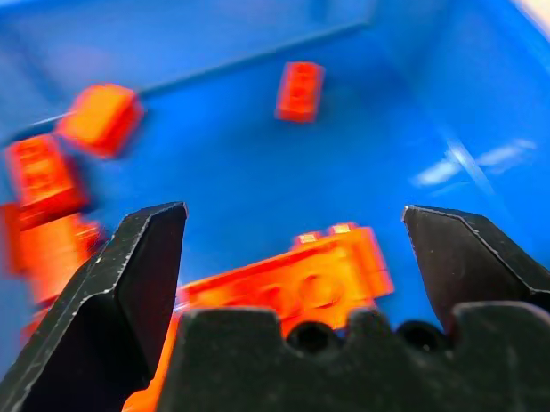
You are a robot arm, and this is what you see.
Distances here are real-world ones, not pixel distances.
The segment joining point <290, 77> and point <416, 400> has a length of 16cm.
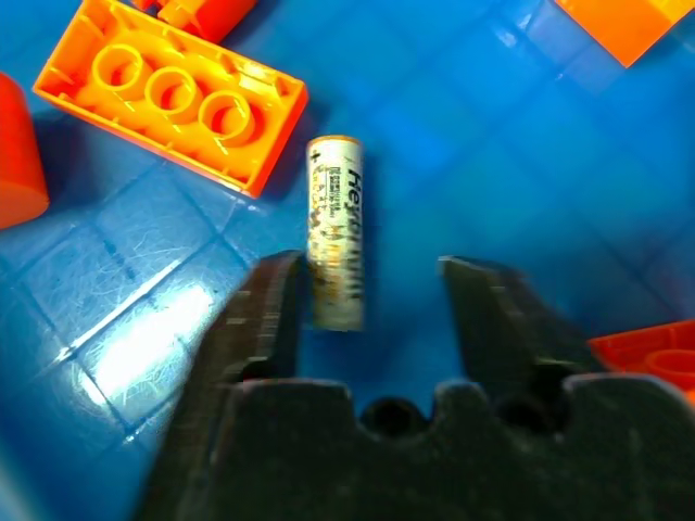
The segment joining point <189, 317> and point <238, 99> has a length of 6cm.
